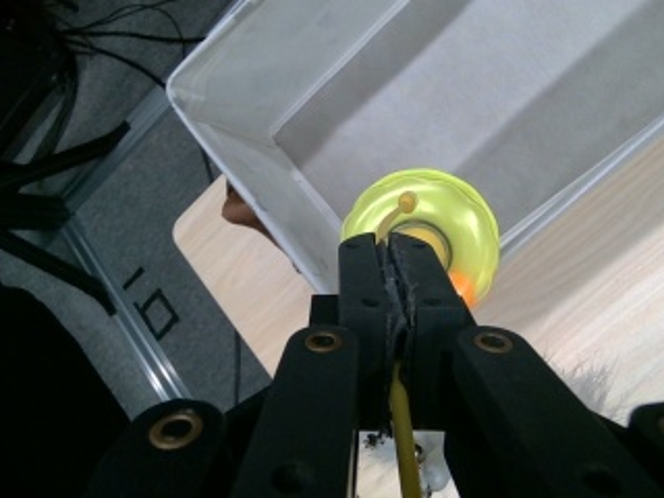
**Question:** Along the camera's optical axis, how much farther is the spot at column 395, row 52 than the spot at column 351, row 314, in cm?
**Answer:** by 40.6 cm

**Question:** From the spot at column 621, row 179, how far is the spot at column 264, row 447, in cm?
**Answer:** Around 48.4 cm, point to point.

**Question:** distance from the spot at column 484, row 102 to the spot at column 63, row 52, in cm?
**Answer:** ~145.1 cm

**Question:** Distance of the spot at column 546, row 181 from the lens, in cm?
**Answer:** The camera is 44.6 cm from the spot at column 546, row 181.

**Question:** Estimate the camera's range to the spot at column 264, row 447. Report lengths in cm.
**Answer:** Roughly 5.3 cm.

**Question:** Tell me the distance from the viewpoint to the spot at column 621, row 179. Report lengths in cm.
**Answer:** The camera is 43.0 cm from the spot at column 621, row 179.

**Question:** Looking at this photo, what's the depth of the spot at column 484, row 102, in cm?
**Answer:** The spot at column 484, row 102 sits about 46.5 cm away.

